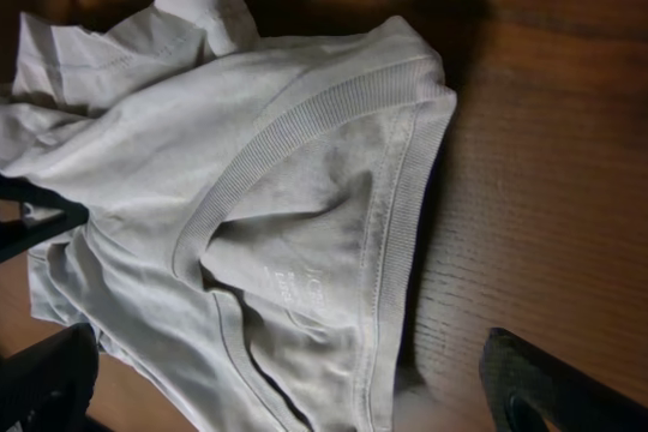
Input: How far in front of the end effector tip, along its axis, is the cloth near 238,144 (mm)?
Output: In the pointing direction, the distance still to close between the jaws and the cloth near 238,144 is 101 mm.
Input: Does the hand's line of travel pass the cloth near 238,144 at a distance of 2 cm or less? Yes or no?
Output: No.
